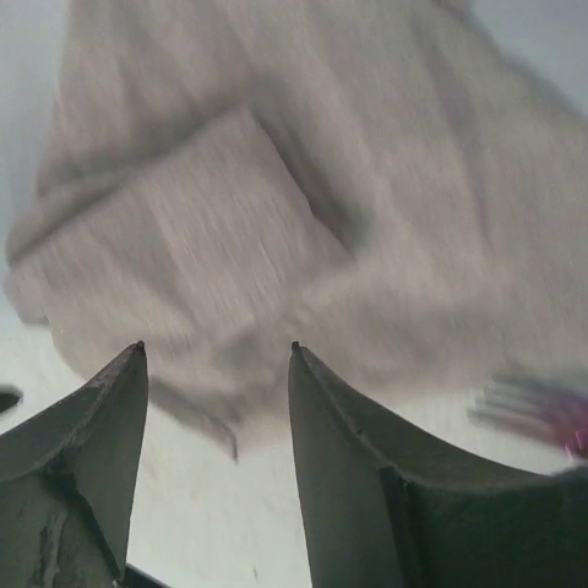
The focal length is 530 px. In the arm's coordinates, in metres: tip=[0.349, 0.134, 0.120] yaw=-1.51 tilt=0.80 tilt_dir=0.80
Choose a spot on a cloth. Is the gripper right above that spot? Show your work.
Cloth: at (522, 254)
Spot straight below the gripper: (333, 282)
Error right in the image ≈ 0.063 m
Error up in the image ≈ 0.014 m
Image right, in the arm's axes = (cos(yaw), sin(yaw)) = (cos(-1.51), sin(-1.51)) = (0.061, -0.998)
Image up, in the arm's axes = (-sin(yaw), cos(yaw)) = (0.998, 0.061)
Move = error right * image right + error up * image up = 0.063 * (0.061, -0.998) + 0.014 * (0.998, 0.061) = (0.018, -0.062) m
New position = tip + move = (0.349, 0.134) + (0.018, -0.062) = (0.367, 0.072) m
Length of the move = sqrt(0.018^2 + (-0.062)^2) = 0.065 m
Lined up (within 0.02 m)? 0.065 >= 0.02, so no
